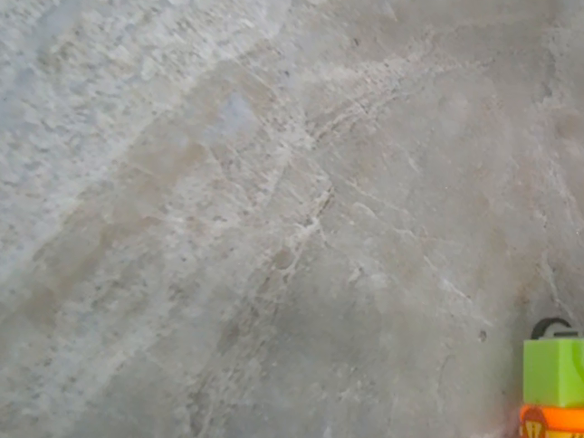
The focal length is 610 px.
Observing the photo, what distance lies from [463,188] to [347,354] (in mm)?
52

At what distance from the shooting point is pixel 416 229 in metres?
0.155

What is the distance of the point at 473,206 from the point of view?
16.0 centimetres

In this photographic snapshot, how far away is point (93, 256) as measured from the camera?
14.0cm

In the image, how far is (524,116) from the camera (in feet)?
0.562

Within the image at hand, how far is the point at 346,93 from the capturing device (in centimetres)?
16.1

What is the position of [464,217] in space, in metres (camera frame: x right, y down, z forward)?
(0.046, 0.000, 0.159)

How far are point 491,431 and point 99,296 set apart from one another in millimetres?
91

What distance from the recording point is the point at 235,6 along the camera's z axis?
0.161 meters

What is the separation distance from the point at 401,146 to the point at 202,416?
76mm

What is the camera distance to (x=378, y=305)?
14.8 cm

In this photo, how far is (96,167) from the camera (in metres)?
0.145

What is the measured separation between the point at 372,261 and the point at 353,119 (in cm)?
3.5

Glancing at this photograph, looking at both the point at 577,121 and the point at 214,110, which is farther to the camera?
the point at 577,121

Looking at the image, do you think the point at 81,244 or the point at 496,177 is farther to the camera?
the point at 496,177

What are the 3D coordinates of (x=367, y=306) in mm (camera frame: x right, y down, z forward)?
(19, 20, 148)

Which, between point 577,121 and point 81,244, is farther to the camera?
point 577,121

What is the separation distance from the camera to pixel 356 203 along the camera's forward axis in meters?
0.154

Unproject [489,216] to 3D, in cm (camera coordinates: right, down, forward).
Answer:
(5.4, 0.0, 16.1)

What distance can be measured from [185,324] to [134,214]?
0.024 meters
